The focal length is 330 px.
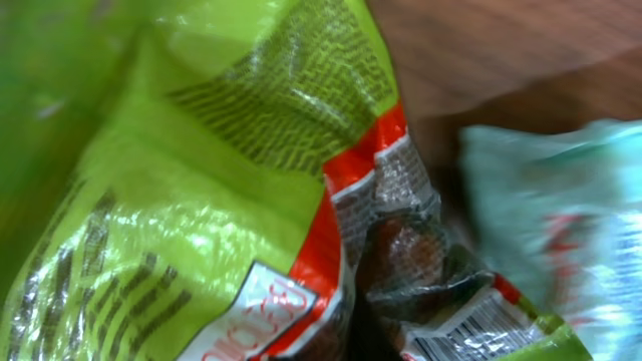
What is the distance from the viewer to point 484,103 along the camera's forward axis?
10.5 centimetres

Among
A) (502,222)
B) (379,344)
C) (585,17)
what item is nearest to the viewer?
(379,344)

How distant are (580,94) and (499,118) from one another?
2.5 cm

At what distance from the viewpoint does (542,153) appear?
0.355ft

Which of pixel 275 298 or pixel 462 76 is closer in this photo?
pixel 275 298

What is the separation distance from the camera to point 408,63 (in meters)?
0.10

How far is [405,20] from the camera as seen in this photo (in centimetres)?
9.6

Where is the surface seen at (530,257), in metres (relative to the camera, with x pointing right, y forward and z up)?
(0.076, 0.118, -0.028)

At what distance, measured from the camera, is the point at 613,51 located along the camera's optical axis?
98 mm

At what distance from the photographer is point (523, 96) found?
0.340 feet

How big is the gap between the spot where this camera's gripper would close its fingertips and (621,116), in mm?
113

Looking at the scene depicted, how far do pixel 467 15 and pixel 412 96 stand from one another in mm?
28

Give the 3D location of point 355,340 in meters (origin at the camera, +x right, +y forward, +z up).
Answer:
(0.006, 0.062, -0.031)

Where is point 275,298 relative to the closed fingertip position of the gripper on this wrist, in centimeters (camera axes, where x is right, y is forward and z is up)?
(-0.9, -2.5, 0.8)

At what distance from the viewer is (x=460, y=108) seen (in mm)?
106

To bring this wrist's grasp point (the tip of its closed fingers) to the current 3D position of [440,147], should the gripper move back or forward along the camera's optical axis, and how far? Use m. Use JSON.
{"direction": "forward", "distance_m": 0.020}

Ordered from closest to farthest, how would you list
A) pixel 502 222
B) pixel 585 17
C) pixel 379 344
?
pixel 379 344 < pixel 585 17 < pixel 502 222

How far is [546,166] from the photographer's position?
109 mm

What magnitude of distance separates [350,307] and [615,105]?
0.354ft

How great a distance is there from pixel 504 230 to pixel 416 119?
0.05 meters

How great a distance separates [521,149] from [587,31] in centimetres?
3.9

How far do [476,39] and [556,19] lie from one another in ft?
0.08

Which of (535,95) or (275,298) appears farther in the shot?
(535,95)

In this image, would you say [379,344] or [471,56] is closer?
[379,344]

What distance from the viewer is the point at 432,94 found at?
4.10 inches

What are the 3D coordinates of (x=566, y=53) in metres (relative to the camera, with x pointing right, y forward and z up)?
(0.075, 0.099, 0.039)
